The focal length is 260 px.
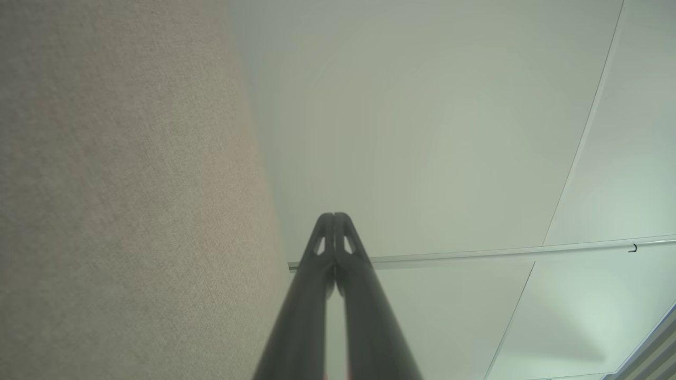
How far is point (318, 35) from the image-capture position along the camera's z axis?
2.096ft

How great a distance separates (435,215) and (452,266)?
10.37 inches

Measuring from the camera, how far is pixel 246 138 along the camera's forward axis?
14.85 inches

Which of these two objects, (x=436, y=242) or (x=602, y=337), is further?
(x=602, y=337)

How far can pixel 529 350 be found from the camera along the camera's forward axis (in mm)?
1179

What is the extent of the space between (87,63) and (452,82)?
2.476 ft

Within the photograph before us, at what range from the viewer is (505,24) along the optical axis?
2.035 feet

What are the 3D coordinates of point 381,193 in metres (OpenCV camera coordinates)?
(0.140, -0.027, 0.855)

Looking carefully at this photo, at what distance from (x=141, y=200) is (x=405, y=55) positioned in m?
0.691

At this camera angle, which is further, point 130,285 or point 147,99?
point 147,99

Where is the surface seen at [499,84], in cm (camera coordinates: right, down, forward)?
(43.7, -31.8, 69.0)

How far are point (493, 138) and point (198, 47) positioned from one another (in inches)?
30.98

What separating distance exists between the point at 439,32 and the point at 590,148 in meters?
0.593

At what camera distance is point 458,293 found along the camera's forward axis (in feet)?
3.547

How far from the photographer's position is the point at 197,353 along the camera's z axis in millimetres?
219

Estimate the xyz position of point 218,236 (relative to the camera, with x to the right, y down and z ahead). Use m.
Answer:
(-0.122, 0.036, 0.263)

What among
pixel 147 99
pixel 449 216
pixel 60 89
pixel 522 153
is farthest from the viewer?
pixel 449 216

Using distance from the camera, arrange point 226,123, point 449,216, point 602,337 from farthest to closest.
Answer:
point 602,337
point 449,216
point 226,123

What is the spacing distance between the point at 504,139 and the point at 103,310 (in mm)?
918

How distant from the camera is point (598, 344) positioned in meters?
1.125

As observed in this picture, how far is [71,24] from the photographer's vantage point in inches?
5.08

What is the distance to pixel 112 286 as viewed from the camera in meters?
0.148

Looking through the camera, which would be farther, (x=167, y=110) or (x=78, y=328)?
(x=167, y=110)
